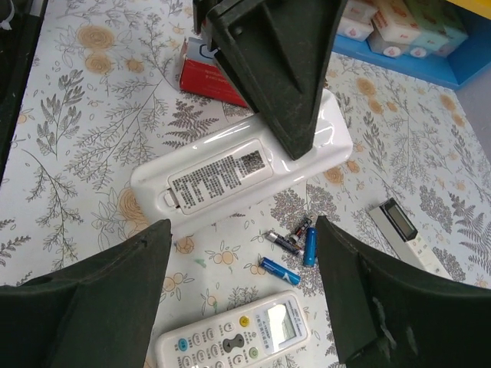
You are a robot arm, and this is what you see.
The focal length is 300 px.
**Question:** What's the screen's width, in millimeters? Roughly is fine.
**Answer:** about 21 millimeters

**Question:** Length of the screen, in millimeters? Roughly is fine.
**Answer:** about 30 millimeters

**Question:** Which is more close to camera, the red box or the screen?
**Answer:** the screen

**Question:** Distance, the red box near (211, 73) to the screen near (281, 324), in millimeters? Roughly is fine.
**Answer:** about 269 millimeters

